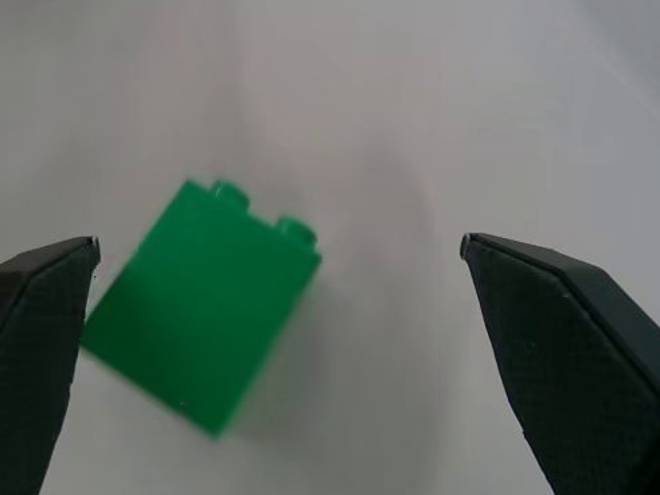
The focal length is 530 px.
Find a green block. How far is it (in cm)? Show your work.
Position in the image: (202, 306)
Endpoints: (145, 389), (257, 216)
Size in the image = √((257 - 145)² + (389 - 216)²) = 206 px
Actual size ≈ 3.9 cm
Distance from the camera = focal length × actual size / size in the image = 530 × 3.9 / 206 = 10.0 cm
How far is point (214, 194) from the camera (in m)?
0.109
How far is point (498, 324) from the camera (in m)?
0.090
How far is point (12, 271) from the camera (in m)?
0.075
